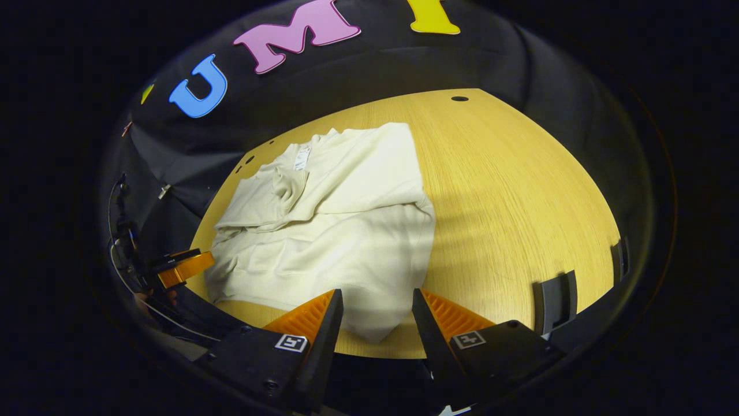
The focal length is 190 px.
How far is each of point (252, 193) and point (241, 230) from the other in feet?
0.337

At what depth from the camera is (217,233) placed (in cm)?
35.5

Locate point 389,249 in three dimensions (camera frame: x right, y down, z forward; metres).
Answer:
(0.021, 0.046, 0.204)

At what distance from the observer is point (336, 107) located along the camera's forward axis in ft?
2.039

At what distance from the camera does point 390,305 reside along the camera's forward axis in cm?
16.8

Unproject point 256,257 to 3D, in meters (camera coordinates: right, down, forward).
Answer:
(-0.187, 0.084, 0.255)

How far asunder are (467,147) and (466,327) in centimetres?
32.3

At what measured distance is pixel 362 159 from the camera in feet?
1.104

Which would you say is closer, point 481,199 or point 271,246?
point 481,199

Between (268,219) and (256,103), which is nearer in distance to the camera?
(268,219)

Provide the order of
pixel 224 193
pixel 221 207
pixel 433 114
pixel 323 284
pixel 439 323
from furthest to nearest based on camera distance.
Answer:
1. pixel 224 193
2. pixel 221 207
3. pixel 433 114
4. pixel 323 284
5. pixel 439 323

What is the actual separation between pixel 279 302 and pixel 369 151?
1.092ft

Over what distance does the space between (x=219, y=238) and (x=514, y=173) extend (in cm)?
62.5

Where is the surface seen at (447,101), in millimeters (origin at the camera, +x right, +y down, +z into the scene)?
(241, -392, 443)

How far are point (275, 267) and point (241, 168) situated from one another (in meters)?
0.683

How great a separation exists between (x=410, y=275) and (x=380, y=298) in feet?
0.138

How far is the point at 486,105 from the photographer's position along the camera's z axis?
0.372 meters

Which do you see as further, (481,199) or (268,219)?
(268,219)

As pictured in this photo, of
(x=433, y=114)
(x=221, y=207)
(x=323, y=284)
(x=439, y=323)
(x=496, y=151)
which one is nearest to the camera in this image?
(x=439, y=323)

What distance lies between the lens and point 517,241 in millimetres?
162

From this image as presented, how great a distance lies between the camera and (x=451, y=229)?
0.677 ft

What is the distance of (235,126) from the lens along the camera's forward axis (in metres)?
0.568

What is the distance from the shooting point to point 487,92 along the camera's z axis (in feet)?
1.503
